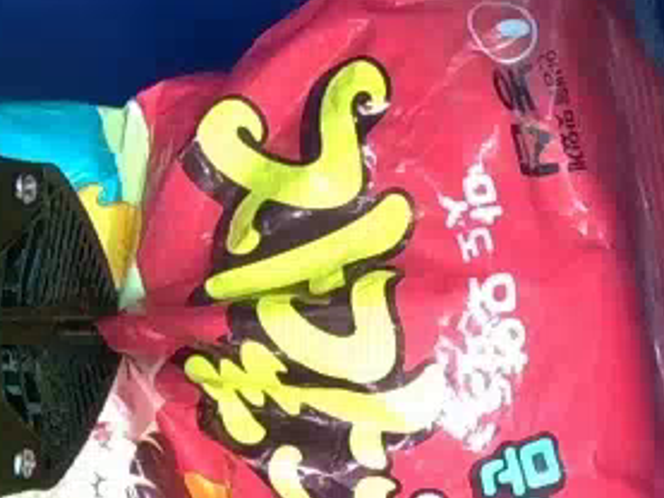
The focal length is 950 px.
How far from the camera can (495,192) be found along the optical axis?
6.16 inches

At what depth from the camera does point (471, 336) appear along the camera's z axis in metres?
0.154

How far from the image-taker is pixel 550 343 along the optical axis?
0.152 metres

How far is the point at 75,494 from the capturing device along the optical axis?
18.4 cm

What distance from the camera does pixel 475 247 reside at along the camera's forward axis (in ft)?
0.513

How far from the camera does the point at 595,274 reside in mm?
151
